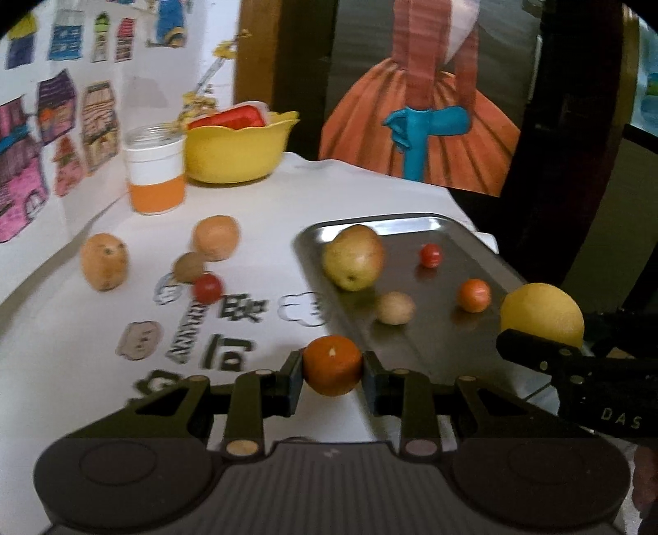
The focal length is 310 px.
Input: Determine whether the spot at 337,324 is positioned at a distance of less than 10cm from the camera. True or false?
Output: false
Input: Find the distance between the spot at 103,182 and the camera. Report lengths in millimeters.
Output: The camera is 265mm from the spot at 103,182.
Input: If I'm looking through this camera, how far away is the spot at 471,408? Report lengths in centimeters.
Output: Looks like 7.2cm.
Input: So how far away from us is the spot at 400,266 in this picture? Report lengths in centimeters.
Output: Close to 29.9cm.
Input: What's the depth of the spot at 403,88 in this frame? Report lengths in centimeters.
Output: 66.8cm, roughly.
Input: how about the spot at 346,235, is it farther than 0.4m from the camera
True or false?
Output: false
